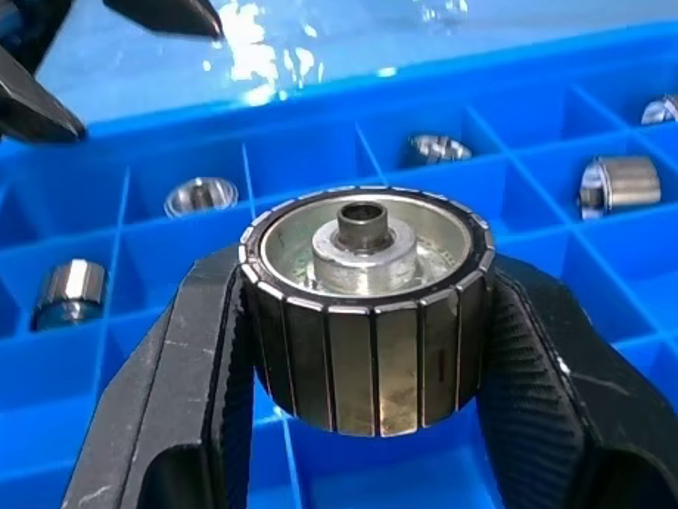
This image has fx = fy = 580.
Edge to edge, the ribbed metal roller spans 3.3 centimeters.
